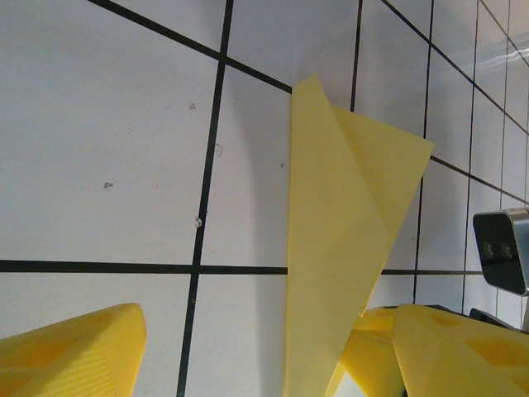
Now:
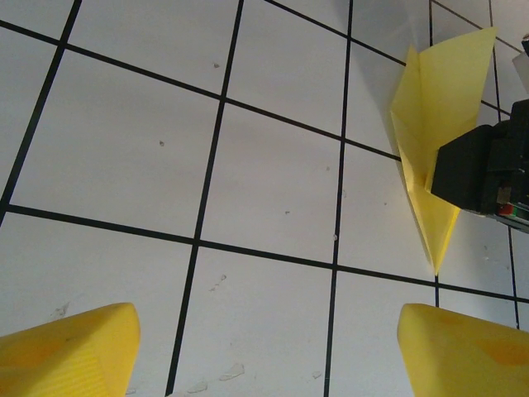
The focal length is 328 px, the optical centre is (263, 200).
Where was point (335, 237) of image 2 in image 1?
[200, 222]
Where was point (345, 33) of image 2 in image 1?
out of view
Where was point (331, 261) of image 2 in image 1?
[191, 261]
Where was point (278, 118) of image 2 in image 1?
[93, 0]
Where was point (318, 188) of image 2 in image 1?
[172, 140]
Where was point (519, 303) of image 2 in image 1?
[418, 276]
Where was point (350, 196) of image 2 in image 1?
[229, 154]
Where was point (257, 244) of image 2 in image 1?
[38, 249]
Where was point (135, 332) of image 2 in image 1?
on the gripper
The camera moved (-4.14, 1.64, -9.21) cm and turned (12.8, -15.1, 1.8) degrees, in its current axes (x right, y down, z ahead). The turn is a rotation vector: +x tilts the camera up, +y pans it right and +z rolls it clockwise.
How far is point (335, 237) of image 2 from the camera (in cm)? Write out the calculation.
In image 1: (200, 222)
Lens distortion: small
With the camera's turn undone = (200, 222) rotated by (-12.8, 15.1, -1.8) degrees = (289, 298)
Parallax in y = 298 - 237 = 61 px
Pixels from centre = 298 - 200 = 98 px
Depth = (focal length * move down - pixels from centre * move ahead) / parallax = (328 * 1.64 - 98 * (-9.21)) / 61 = (537.92 - (-902.58)) / 61 = 1440.5 / 61 = 23.6 cm
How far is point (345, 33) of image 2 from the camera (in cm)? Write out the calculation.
In image 1: out of view, so can't triangulate
Depth by eye ~ 28.6 cm
